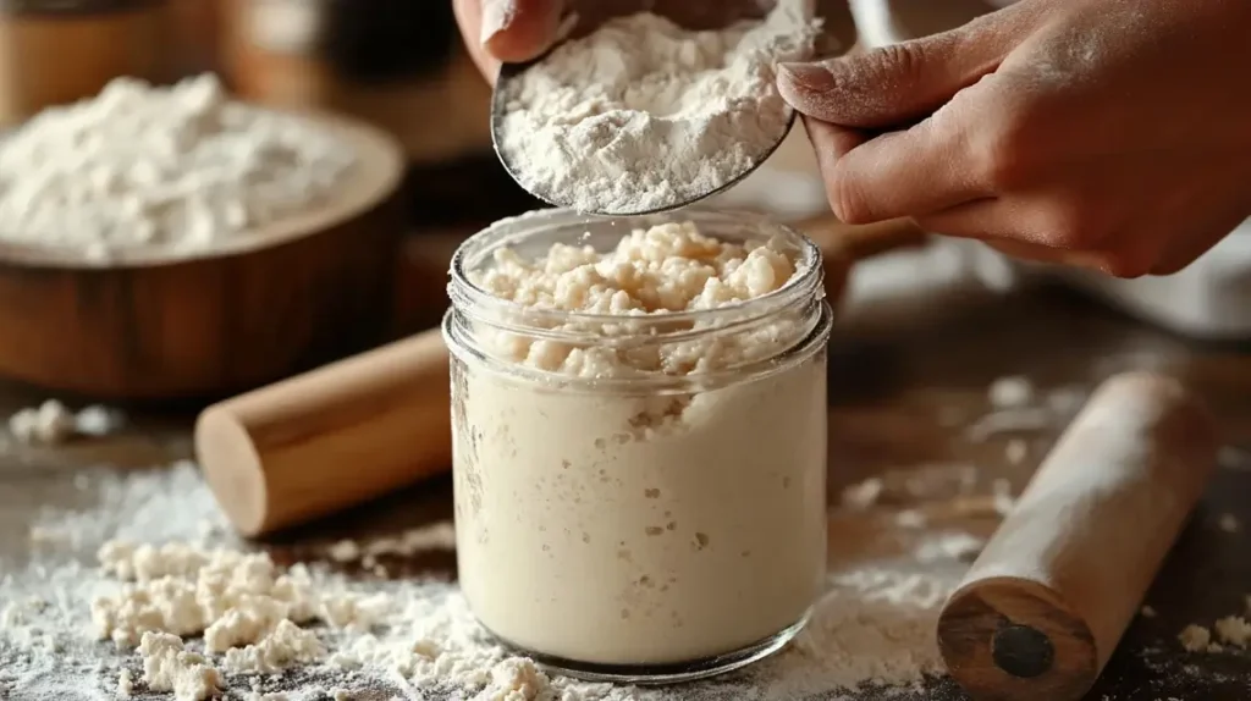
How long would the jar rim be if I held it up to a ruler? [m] 0.086 m
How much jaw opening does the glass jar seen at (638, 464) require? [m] 0.083 m
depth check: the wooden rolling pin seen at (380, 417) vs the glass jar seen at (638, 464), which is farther the wooden rolling pin
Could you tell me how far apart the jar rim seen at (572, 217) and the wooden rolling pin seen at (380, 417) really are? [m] 0.087 m
